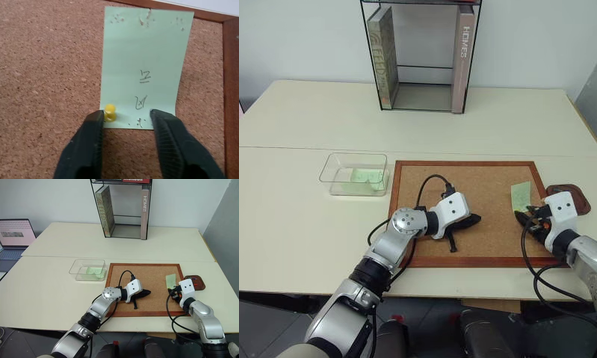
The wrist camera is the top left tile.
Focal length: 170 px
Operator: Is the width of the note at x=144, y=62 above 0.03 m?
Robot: yes
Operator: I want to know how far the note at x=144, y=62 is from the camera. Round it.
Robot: 10 cm
